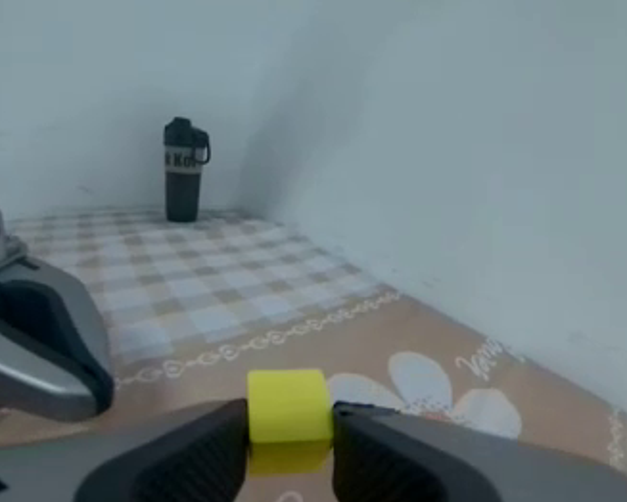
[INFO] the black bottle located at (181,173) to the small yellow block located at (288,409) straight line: 56 centimetres
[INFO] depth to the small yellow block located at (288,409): 11 centimetres
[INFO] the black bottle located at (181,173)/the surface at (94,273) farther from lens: the black bottle located at (181,173)
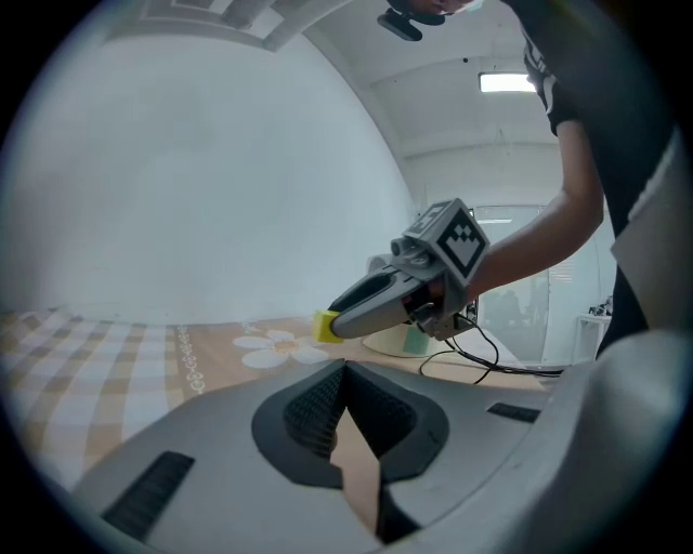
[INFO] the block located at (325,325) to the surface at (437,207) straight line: 18 centimetres
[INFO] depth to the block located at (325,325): 17 centimetres
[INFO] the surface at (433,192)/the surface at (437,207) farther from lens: the surface at (433,192)
